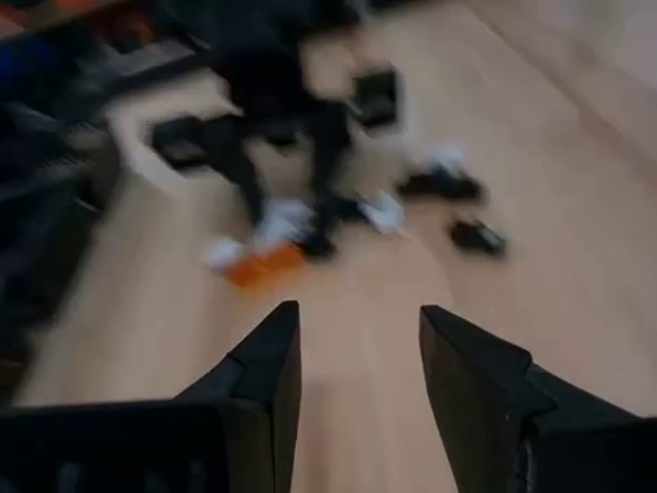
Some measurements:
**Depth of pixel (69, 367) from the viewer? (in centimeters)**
The camera is 26.0 centimeters from pixel (69, 367).

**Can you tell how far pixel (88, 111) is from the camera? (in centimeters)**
Around 61.1 centimeters.

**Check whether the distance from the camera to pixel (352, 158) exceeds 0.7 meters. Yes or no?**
No.

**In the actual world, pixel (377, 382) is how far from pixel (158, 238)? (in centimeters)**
About 21.3 centimeters, straight-line.

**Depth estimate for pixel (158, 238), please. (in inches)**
Maybe 13.1 inches.

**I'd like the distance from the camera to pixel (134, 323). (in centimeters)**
I'd estimate 27.1 centimeters.

